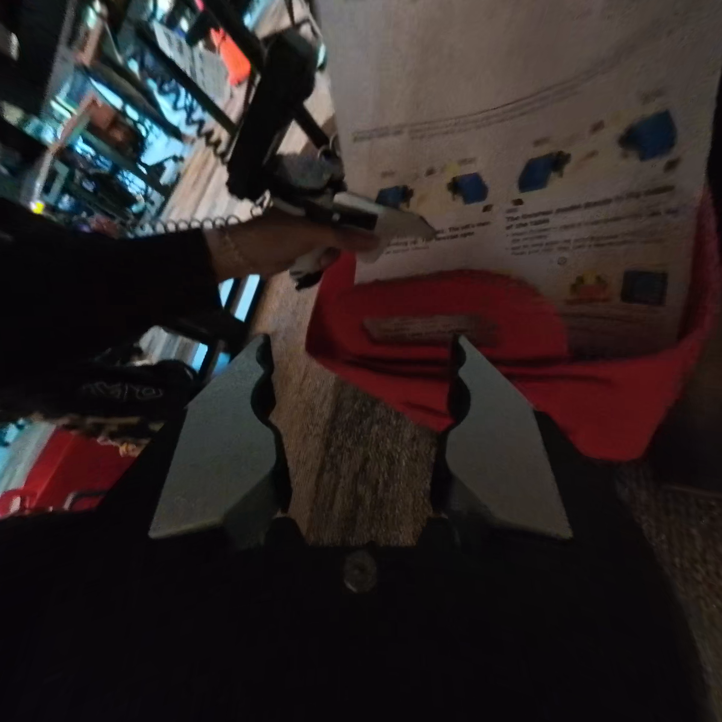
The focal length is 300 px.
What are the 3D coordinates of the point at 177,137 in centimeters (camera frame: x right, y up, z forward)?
(-213.5, 260.3, 352.7)

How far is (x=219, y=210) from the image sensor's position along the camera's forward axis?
181.6 centimetres

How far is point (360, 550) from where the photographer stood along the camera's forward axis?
5.2 cm

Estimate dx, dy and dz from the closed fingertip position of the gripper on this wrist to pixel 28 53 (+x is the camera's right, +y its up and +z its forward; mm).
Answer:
(-551, 496, 349)

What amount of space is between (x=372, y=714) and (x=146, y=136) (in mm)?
4730

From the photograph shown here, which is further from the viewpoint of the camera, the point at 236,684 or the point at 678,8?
the point at 678,8

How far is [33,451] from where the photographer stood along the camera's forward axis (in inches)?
95.91

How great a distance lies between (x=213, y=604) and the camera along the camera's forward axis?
0.046m

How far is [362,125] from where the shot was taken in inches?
9.82

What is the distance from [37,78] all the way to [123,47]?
1918 mm

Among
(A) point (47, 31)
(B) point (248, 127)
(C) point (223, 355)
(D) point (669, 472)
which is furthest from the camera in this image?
(C) point (223, 355)

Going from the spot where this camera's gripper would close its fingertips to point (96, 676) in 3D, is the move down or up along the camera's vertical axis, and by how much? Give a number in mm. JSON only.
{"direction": "down", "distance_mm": 56}

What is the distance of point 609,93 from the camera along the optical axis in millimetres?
167

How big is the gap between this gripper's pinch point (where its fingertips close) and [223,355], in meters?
0.973

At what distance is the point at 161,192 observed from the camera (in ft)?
10.158

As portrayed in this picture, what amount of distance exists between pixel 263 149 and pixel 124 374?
2.154 ft

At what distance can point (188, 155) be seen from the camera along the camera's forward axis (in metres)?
3.284

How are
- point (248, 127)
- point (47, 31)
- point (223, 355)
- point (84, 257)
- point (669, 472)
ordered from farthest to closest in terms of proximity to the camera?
point (223, 355) → point (47, 31) → point (669, 472) → point (84, 257) → point (248, 127)

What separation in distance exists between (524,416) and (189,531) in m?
0.086

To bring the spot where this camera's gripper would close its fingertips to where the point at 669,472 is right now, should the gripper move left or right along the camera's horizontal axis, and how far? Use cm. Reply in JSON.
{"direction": "right", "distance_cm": 31.9}

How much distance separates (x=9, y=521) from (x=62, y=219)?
469.7 centimetres

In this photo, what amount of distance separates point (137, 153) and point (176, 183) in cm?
71.4

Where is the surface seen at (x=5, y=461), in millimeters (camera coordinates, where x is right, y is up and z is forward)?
(-3440, -969, 2930)

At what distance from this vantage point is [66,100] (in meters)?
3.054

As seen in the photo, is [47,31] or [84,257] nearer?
[84,257]

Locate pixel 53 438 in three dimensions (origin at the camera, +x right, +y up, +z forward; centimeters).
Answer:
(-101.7, -25.6, 100.3)

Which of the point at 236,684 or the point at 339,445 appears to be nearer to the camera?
the point at 236,684
